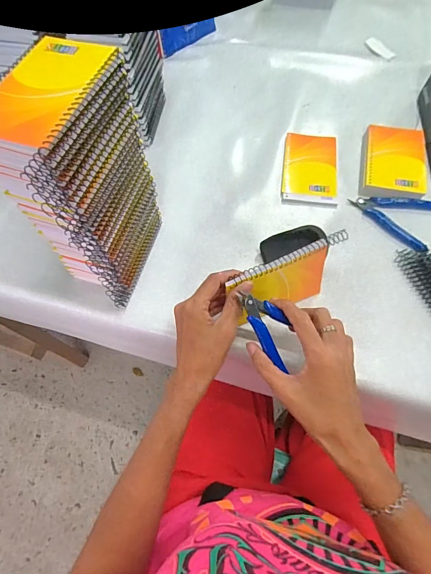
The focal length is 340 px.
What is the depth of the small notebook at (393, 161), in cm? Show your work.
Endpoints: (393, 127), (393, 196)
Real span ≈ 10.7 cm
Span in the image = 196 - 127 = 69 px
Depth = focal length · real span / span in the image = 340 · 10.7 / 69 = 52.7 cm
